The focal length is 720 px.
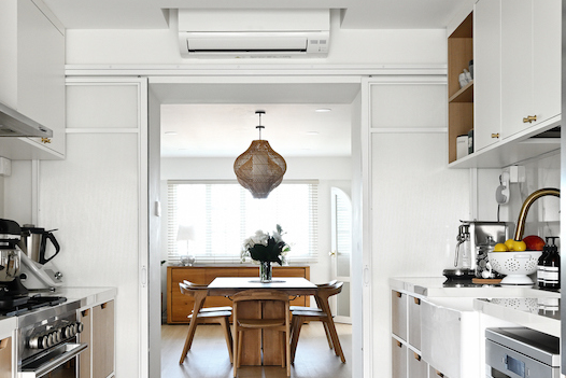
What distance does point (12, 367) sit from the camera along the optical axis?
2267mm

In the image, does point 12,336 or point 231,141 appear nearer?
point 12,336

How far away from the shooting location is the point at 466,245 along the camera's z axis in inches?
143

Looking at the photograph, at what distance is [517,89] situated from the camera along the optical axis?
111 inches

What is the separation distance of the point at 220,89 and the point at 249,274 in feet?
20.0

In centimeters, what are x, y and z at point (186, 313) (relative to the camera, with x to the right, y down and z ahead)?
(-134, 174, 989)

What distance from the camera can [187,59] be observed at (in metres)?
4.05

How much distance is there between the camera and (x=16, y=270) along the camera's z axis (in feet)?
9.83

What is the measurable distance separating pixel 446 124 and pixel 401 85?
1.08 feet

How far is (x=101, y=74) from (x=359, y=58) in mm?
1444

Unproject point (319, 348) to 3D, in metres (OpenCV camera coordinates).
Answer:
(0.38, 1.70, 7.58)

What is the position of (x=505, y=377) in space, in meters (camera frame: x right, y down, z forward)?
(0.64, 0.54, 2.05)

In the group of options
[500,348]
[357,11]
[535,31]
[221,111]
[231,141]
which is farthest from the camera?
[231,141]

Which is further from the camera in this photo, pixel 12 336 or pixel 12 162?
pixel 12 162

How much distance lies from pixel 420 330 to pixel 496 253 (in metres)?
0.46

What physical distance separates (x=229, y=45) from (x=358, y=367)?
1.95m

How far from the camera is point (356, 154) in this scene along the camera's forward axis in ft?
14.1

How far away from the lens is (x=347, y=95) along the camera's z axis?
4377 millimetres

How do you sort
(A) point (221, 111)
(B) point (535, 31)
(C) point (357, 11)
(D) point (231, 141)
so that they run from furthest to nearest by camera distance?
(D) point (231, 141) → (A) point (221, 111) → (C) point (357, 11) → (B) point (535, 31)

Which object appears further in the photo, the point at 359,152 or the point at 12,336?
the point at 359,152

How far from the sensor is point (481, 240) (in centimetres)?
381

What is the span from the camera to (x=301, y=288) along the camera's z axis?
6.52 meters

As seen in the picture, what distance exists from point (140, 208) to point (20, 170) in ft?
2.28
